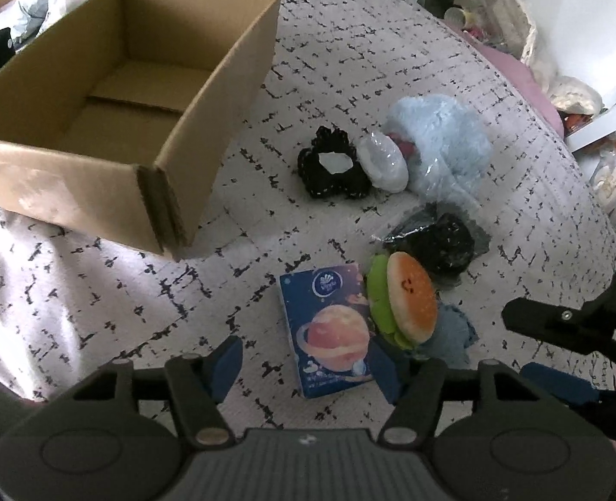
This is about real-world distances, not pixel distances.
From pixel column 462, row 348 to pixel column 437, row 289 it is 4.8 cm.
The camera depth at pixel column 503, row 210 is 27.6 cm.
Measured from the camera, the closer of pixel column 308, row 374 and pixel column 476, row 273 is pixel column 308, row 374.
